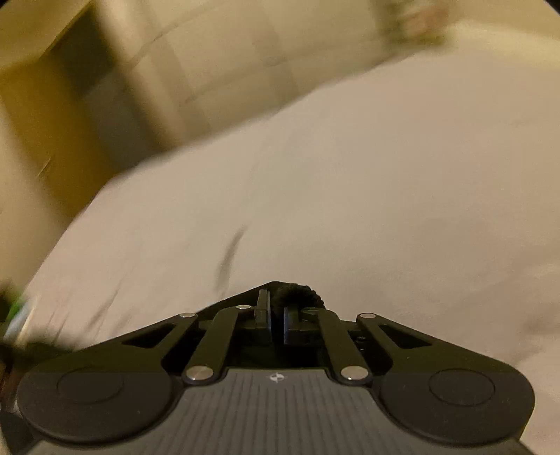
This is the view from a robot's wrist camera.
Work out which of pixel (347, 302) and pixel (63, 316) is closer to the camera. Answer in JSON.
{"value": "pixel (347, 302)"}
Work out which of pixel (216, 255) and pixel (163, 34) is closer to the camera. Answer in JSON.
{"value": "pixel (216, 255)"}
camera to pixel (493, 235) distance pls
Give it in inches. A rough figure will do. Answer in JSON.
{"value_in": 5}
Compute the depth of pixel (481, 216) in camera coordinates. Give it in inches. A rough figure will do. Answer in JSON.
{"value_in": 5}
What depth does the camera see pixel (487, 195) at (inches)? A rough figure will do. Answer in JSON.
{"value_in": 5}
Distance between pixel (487, 195) and pixel (216, 255) please
Give it in inches. A rough figure will do. Answer in JSON.
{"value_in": 8}
